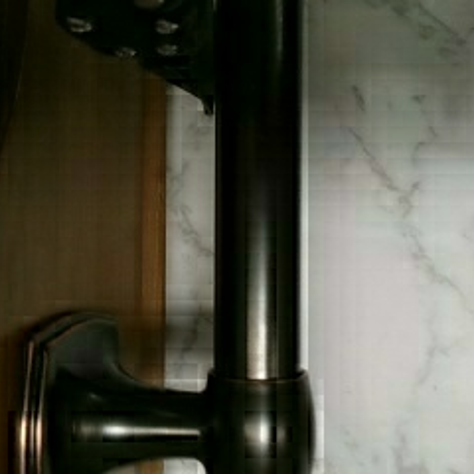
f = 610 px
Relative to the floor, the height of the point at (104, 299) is 56 millimetres.
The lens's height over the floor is 227 millimetres.
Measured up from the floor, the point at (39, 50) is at 97 millimetres.
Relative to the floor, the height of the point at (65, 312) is 82 millimetres.
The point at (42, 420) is 103 millimetres above the floor.
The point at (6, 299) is 109 millimetres above the floor.
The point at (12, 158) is 107 millimetres above the floor.
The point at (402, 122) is 0 millimetres above the floor.
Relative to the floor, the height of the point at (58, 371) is 95 millimetres.
